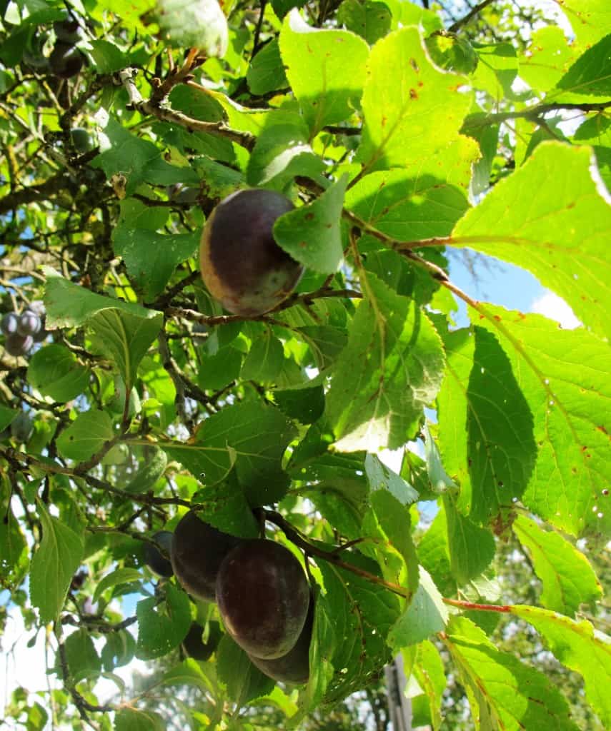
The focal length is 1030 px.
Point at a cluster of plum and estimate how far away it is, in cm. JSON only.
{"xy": [244, 592], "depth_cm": 38.0}
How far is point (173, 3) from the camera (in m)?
0.34
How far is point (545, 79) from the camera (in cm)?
51.5
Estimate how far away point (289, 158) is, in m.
0.33
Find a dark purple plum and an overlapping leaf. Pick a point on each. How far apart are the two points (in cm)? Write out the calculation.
Dark purple plum: at (246, 253), depth ≈ 31.3 cm
Overlapping leaf: at (384, 371), depth ≈ 32.6 cm
Gap in the image plane ≈ 5.6 cm
Depth gap = 32.6 − 31.3 = 1.3 cm
Distance = √(gap in the image plane² + depth gap²) = √(5.6² + 1.3²) = 5.7 cm
